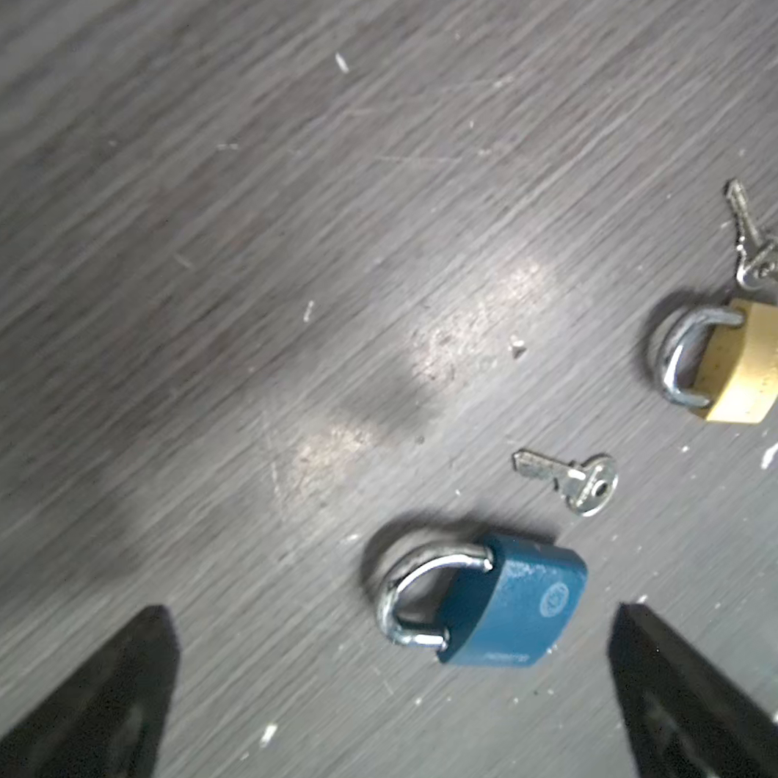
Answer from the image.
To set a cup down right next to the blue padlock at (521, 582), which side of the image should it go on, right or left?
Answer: Right.
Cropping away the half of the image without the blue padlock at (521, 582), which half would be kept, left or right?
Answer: Right.
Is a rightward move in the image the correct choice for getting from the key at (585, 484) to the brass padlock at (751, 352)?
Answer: Yes.
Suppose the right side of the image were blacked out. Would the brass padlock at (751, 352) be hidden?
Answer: Yes.
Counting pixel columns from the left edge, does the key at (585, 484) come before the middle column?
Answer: No.
